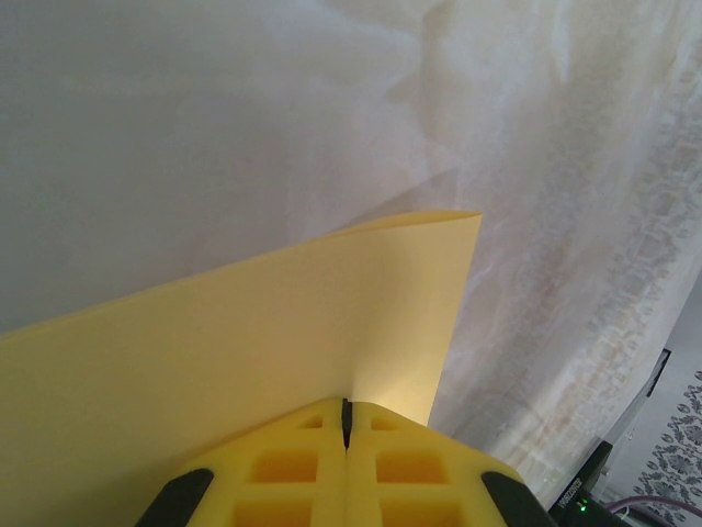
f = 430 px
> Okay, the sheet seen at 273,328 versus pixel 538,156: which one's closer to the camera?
The sheet seen at 273,328
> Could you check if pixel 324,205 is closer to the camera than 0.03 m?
Nope
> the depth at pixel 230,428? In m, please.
0.073 m
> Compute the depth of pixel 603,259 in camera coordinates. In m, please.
0.192 m
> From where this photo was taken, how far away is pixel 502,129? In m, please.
0.096 m
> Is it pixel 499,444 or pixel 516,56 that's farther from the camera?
Pixel 499,444
